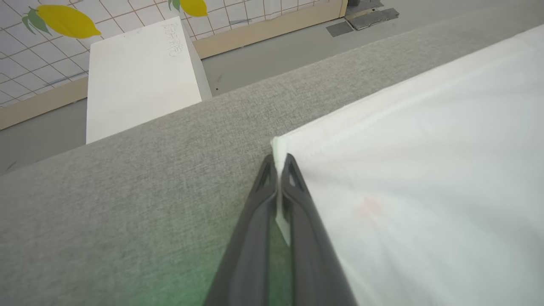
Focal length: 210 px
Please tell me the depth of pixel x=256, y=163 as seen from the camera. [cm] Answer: 10.4
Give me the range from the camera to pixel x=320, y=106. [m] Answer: 0.122
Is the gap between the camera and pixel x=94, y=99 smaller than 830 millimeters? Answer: Yes.
